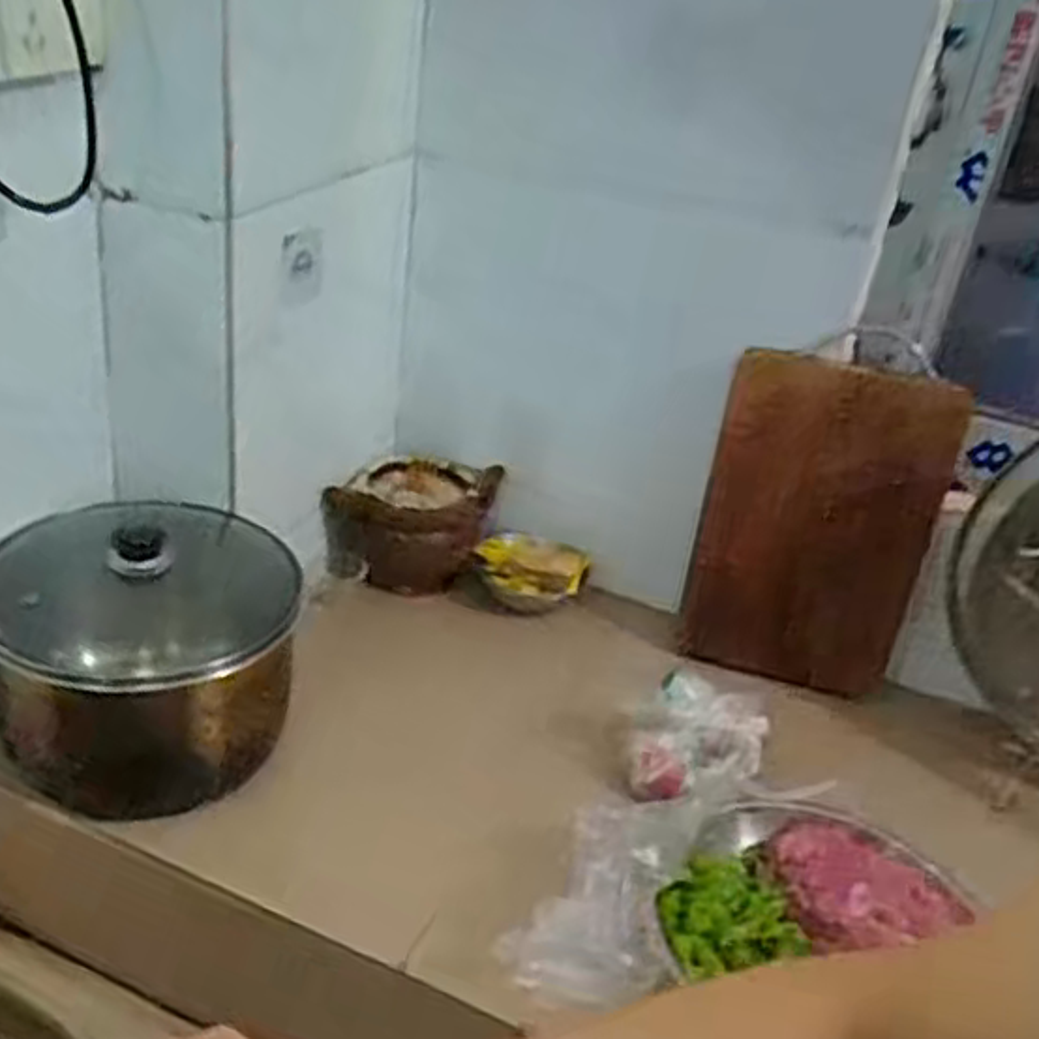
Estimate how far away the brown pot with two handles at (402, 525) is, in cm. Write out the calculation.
Edges: (320, 497), (496, 497)
Real size ≈ 16.5 cm
Size in pixels = 496 − 320 = 176 px
Focal length ≈ 1130 px
Distance = focal length × real size / size in pixels = 1130 × 16.5 / 176 = 105.9 cm
